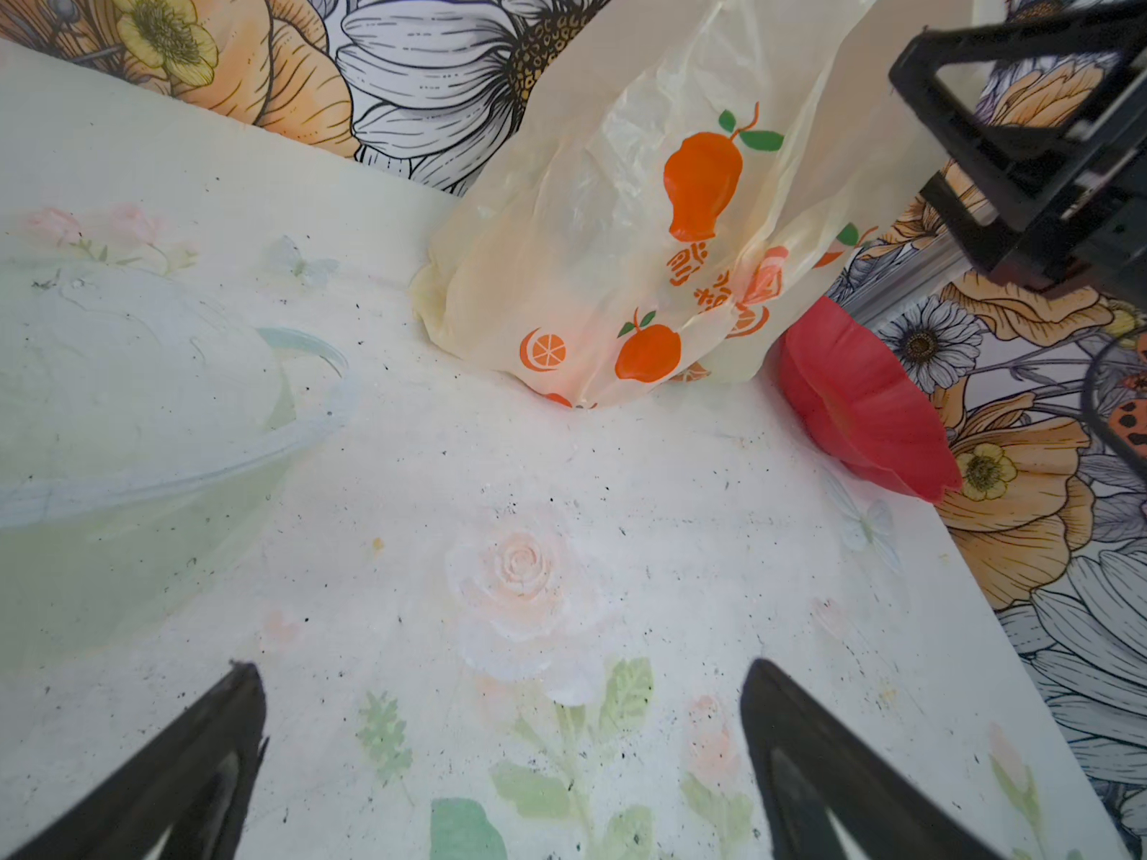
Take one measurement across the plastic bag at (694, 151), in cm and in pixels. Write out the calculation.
True size ≈ 20.3 cm
Edge pixels: (570, 45), (836, 274)
Size in pixels = sqrt((836 - 570)^2 + (274 - 45)^2) = 351 px
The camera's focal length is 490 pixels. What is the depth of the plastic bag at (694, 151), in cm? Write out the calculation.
Distance from the camera = focal length * true size / size in pixels = 490 * 20.3 / 351 = 28.3 cm
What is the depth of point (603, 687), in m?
0.281
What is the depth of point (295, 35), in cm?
33.9
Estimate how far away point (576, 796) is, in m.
0.247
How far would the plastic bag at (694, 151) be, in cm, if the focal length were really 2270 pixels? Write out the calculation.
Distance from the camera = focal length * true size / size in pixels = 2270 * 20.3 / 351 = 131.3 cm
